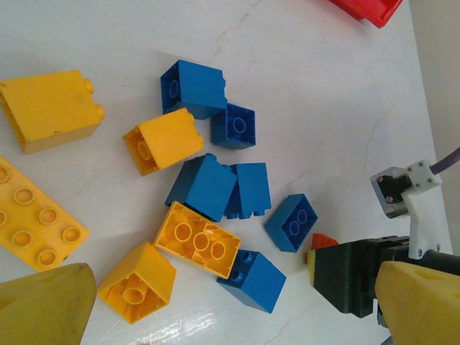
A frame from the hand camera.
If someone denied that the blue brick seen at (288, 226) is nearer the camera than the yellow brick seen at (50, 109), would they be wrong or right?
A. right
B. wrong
A
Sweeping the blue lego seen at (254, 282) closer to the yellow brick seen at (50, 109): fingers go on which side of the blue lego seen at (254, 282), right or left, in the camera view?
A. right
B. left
A
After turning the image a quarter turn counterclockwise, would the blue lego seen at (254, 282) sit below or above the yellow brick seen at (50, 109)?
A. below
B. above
B
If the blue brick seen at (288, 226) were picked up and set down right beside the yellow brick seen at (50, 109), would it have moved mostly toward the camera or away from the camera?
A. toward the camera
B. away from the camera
A
